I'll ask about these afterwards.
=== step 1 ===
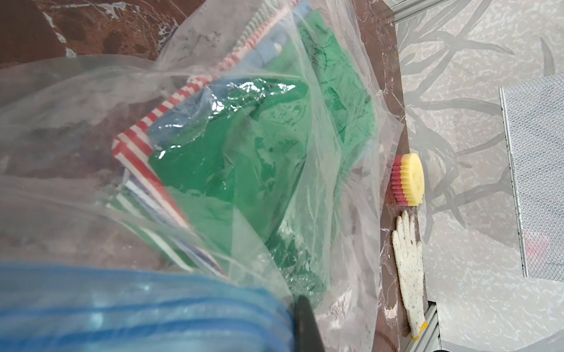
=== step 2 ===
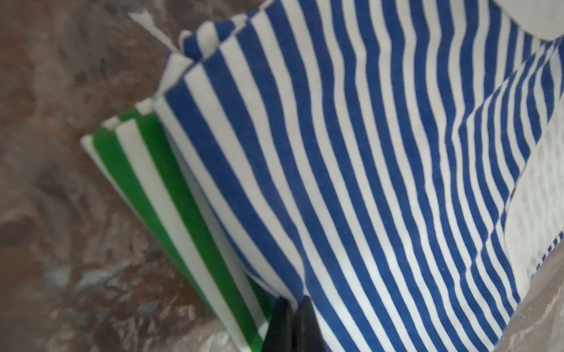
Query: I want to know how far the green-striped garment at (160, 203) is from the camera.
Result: Close to 2.9 inches.
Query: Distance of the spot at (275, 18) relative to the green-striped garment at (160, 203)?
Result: Roughly 2.3 inches.
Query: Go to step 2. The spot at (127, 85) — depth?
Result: 2.7 inches.
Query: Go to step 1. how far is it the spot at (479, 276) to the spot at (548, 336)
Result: About 6.0 inches apart.
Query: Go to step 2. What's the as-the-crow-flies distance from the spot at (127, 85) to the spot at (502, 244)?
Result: About 7.8 inches, straight-line.
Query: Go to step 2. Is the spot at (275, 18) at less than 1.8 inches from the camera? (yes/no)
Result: no
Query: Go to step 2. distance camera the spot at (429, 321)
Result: 5.4 inches or so.
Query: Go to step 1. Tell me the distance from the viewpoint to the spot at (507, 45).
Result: It's about 21.8 inches away.
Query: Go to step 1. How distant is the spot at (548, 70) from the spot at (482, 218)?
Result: It comes to 12.6 inches.
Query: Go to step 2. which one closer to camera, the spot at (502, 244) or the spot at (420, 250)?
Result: Pretty sure it's the spot at (420, 250).
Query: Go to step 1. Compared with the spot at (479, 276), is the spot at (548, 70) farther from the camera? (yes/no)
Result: no
